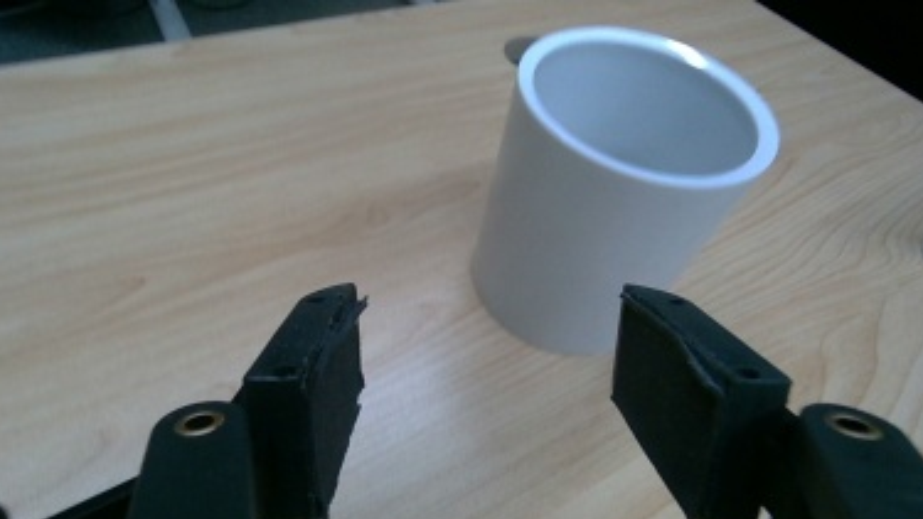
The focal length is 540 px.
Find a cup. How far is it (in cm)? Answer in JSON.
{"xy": [614, 185], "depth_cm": 15.3}
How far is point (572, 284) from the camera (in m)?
0.189
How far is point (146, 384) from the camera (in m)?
0.195
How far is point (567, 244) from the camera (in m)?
0.177
